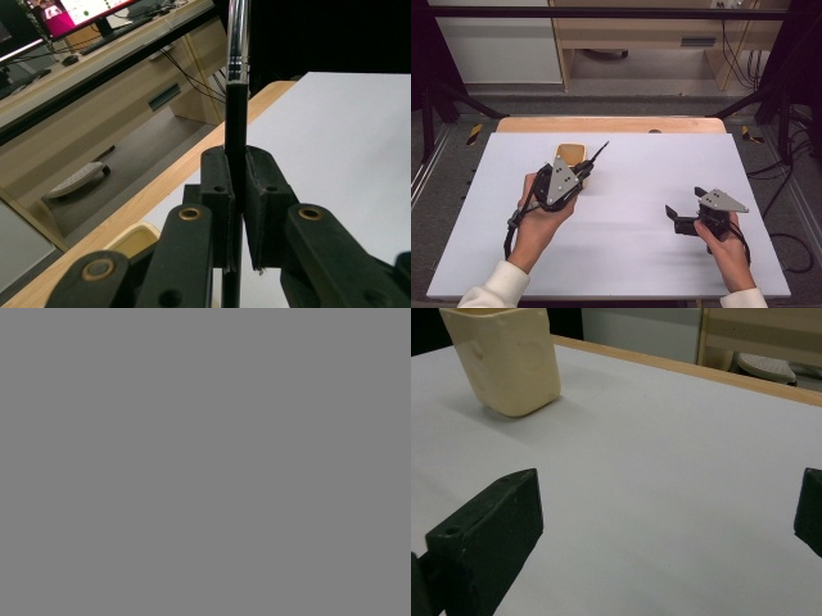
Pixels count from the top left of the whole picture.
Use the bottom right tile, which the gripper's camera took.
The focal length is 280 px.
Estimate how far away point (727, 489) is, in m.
0.231
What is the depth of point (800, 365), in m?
1.833
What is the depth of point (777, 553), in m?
0.184
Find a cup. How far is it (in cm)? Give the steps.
Position in the image: (503, 360)
Edge pixels: (462, 365), (553, 349)
Span in pixels = sqrt((553 - 462)**2 + (365 - 349)**2) = 92 px
True span ~ 9.8 cm
Depth = focal length * true span / span in pixels = 280 * 9.8 / 92 = 29.8 cm
